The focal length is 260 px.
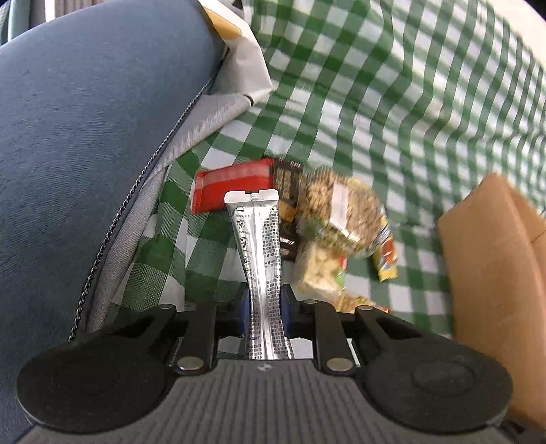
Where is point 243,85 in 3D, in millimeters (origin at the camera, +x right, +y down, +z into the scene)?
(-30, -185, 291)

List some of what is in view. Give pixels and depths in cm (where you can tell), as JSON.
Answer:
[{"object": "red packet", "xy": [232, 186]}, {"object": "blue bag", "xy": [85, 154], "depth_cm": 11.2}, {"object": "green-checked worktop", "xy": [392, 102], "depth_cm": 38.9}, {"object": "box", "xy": [491, 273]}]

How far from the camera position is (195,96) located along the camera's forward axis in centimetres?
28.2

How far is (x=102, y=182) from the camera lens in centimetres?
13.7

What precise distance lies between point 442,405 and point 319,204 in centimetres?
17.7

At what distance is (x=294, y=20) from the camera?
305 millimetres

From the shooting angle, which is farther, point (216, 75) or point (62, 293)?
point (216, 75)

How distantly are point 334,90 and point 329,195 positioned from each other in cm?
30.3

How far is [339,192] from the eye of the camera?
22.0 centimetres

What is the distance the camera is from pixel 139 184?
0.202 m

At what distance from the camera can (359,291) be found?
0.772 ft

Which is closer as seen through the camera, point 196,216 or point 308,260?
point 308,260

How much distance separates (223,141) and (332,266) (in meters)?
0.195

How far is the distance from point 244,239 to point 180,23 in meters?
0.228

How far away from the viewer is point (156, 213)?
0.670ft

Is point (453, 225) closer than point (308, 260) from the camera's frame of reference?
No

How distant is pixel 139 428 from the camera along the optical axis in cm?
3.4

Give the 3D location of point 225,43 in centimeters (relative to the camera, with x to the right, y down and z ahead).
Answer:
(-5.9, -26.5, 29.0)
